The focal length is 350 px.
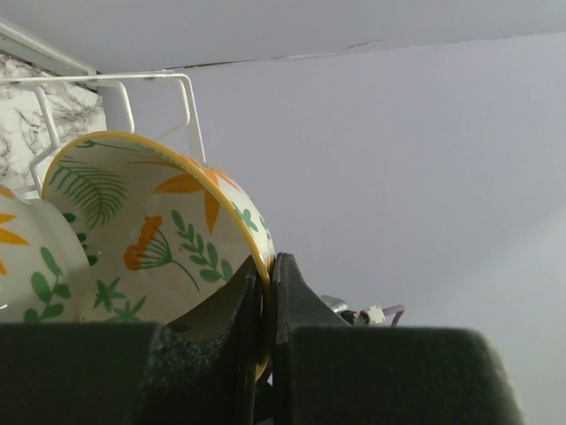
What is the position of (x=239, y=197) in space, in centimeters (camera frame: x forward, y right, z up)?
(13.2, -1.8, 0.7)

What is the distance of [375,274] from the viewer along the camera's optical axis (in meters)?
0.610

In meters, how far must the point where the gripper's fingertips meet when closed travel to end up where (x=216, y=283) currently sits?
0.039

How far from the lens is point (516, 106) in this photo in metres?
0.579

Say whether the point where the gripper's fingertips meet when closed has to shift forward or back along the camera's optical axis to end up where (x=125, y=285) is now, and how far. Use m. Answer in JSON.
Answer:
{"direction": "forward", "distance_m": 0.026}

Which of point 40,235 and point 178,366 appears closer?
point 178,366

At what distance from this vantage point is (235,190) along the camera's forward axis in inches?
5.33

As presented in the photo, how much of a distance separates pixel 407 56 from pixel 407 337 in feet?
2.082

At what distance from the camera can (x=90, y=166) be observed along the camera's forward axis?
0.149 m

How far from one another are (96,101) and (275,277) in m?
0.524

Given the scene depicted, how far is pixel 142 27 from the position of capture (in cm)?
41.7

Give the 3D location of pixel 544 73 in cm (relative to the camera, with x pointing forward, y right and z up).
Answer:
(57.4, 43.2, 24.1)

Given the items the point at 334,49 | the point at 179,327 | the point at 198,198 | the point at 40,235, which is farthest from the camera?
the point at 334,49

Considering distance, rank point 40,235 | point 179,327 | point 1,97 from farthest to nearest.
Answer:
point 1,97
point 40,235
point 179,327

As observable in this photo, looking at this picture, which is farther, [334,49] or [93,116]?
[334,49]

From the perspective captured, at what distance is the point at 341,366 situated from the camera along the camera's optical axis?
3.2cm

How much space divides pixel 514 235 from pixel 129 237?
639 mm

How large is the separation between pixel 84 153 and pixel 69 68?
1.414 feet

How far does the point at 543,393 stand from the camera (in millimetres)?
629

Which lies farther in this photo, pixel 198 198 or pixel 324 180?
pixel 324 180

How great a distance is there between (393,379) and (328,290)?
60.0 cm

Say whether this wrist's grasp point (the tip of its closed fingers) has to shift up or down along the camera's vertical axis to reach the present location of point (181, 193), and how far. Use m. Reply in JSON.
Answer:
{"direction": "up", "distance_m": 0.030}

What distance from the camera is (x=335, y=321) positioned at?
7.8 cm

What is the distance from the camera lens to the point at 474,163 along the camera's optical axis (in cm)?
58.8

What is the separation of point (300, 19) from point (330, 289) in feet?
1.388

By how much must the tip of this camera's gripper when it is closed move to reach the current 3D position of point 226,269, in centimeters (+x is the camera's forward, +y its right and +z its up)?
(2.0, -2.2, -0.7)

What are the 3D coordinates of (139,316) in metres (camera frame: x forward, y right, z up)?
(0.173, -0.074, -0.050)
